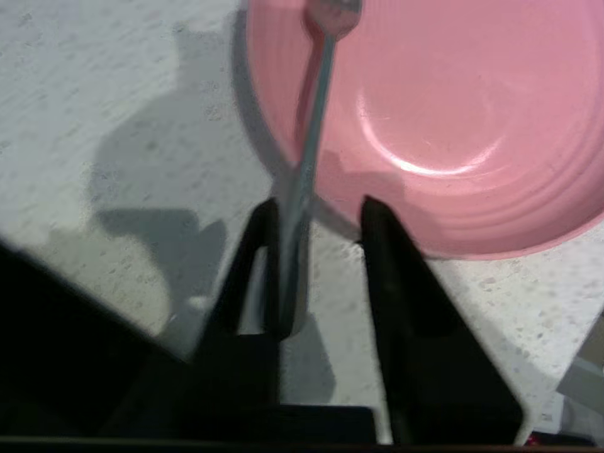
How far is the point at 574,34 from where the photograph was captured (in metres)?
0.197

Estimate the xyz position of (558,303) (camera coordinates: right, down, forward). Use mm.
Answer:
(126, 38, 207)

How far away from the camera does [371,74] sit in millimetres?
193

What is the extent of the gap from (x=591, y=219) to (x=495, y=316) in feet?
0.199

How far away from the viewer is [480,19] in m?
0.195

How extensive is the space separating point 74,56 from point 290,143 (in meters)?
0.112

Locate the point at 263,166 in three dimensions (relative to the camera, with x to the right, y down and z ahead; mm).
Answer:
(-19, -28, 193)

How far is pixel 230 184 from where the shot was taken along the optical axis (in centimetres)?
19.1

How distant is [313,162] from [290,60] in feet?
0.170

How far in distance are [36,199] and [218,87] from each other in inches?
3.89

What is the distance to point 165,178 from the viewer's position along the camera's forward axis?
18.8 centimetres

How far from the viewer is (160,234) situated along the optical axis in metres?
0.186

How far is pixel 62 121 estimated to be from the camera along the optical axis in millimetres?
184

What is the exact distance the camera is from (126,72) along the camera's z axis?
0.188 meters

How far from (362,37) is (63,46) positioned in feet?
0.460

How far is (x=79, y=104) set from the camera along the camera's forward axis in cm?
18.5

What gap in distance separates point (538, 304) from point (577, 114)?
3.59 inches

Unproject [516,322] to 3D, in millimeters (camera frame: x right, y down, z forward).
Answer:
(104, 47, 204)
